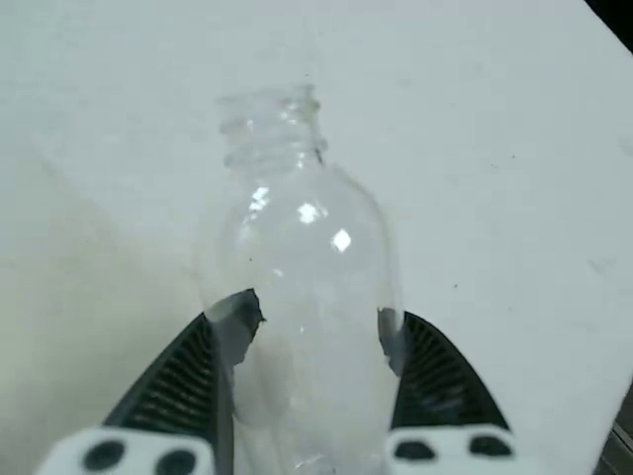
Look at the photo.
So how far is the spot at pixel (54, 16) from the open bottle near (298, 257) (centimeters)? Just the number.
12.2

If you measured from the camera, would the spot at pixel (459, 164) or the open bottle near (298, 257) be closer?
open bottle near (298, 257)

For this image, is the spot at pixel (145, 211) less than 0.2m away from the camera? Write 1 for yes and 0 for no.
1

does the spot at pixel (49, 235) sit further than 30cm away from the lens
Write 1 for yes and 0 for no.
0

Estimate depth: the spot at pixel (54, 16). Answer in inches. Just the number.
6.2

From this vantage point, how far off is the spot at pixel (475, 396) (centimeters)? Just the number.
8.7

